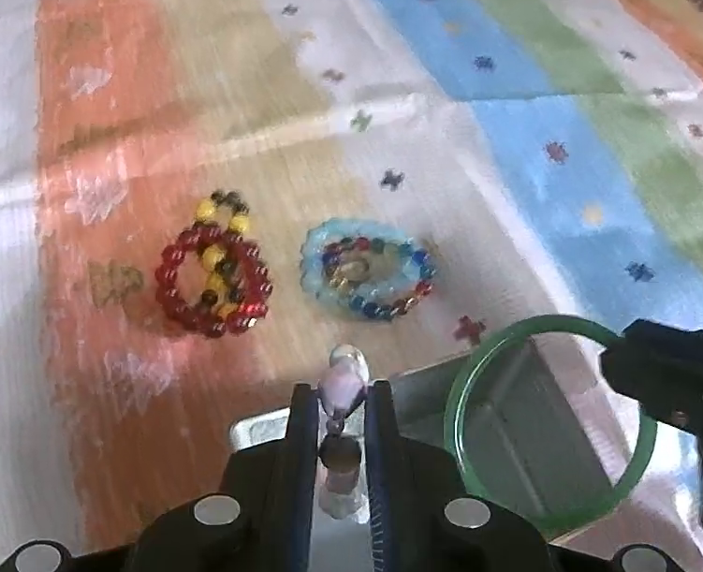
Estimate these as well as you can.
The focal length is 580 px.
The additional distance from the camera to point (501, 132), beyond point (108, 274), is 3.8 inches.
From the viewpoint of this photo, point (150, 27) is 17.6 inches away.
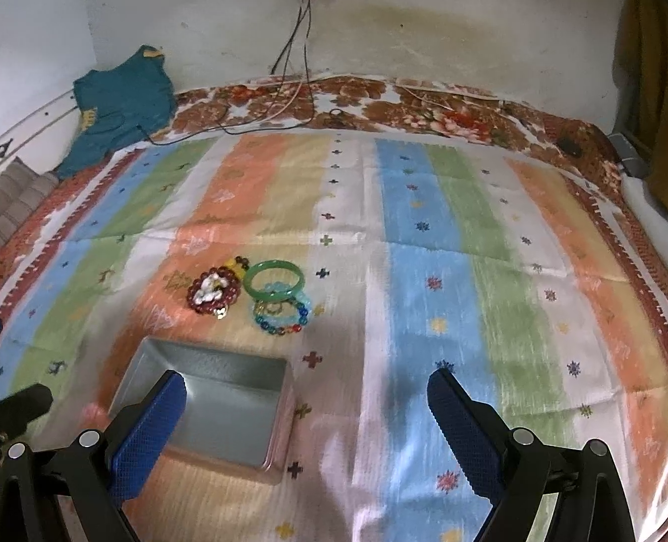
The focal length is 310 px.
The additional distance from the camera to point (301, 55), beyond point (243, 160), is 10.4 inches.
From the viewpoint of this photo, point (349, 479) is 8.2 inches away.
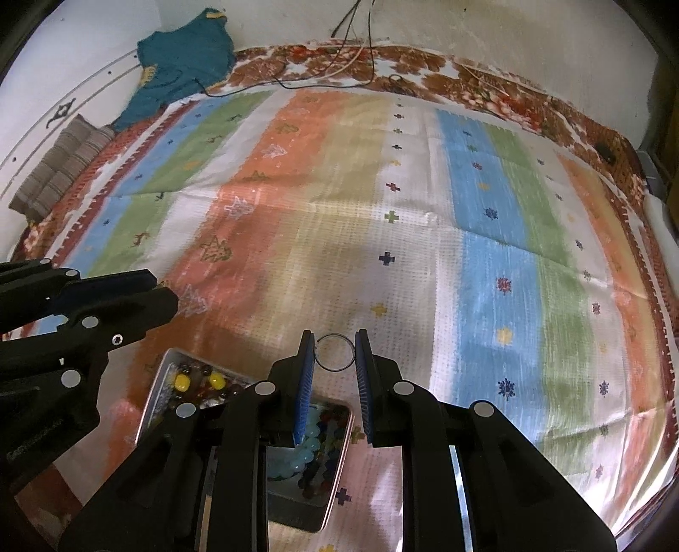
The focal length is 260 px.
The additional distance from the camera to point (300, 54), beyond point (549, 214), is 12.0 inches.
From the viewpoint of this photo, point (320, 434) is 7.1 inches away.
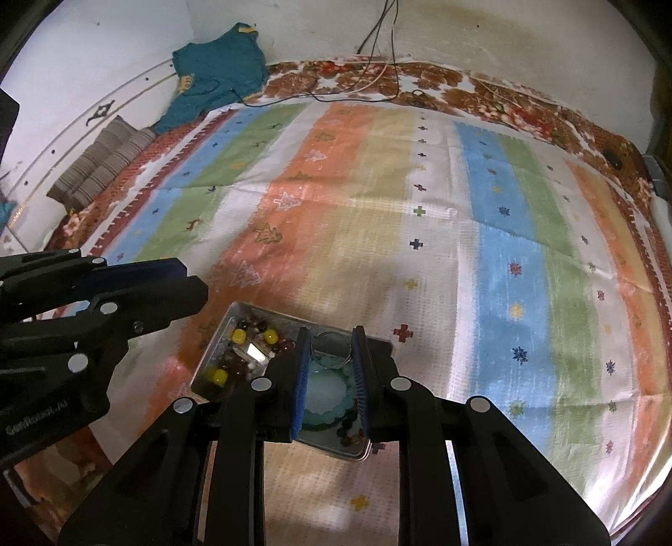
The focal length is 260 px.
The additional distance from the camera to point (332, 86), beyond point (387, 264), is 13.8 inches.
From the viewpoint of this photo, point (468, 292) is 10.5 inches away.
